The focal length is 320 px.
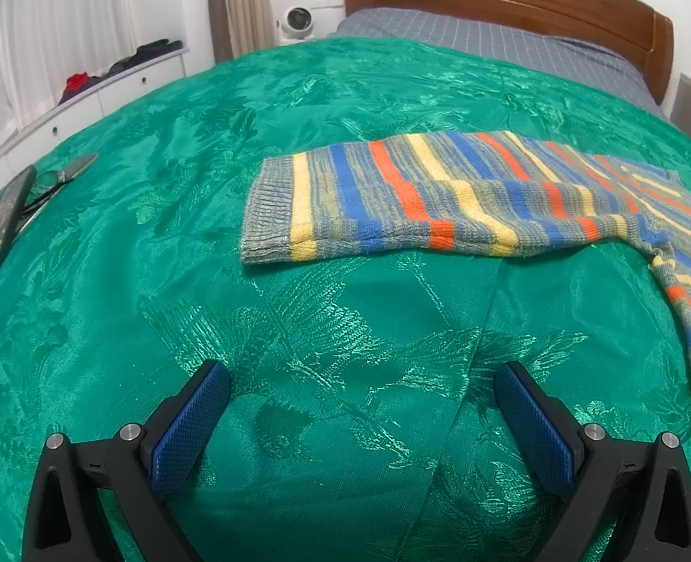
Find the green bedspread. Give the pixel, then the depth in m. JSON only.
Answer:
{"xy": [355, 333], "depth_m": 0.103}

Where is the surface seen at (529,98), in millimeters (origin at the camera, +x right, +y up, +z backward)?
(246, 248, -323)

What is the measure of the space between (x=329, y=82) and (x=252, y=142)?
170 mm

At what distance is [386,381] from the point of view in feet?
0.301

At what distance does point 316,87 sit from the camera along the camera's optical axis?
0.299 meters

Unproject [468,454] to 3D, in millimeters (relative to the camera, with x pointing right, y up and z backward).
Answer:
(35, -51, -77)

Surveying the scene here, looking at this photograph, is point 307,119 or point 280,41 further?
point 280,41

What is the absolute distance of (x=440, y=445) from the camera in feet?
0.255

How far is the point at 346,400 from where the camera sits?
8.9 cm

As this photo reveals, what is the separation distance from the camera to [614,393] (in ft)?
0.250

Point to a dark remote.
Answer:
(3,231)

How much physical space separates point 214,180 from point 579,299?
20.4 cm

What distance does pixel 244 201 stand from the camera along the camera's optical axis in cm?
15.7

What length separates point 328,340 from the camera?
0.334 ft

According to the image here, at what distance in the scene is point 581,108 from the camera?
13.80 inches

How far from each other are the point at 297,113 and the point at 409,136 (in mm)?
107

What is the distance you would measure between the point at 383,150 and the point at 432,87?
212 millimetres

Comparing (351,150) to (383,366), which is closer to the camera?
(383,366)

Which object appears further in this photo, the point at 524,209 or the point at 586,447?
the point at 524,209

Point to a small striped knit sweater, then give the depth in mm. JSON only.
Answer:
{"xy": [468, 200], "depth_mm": 135}
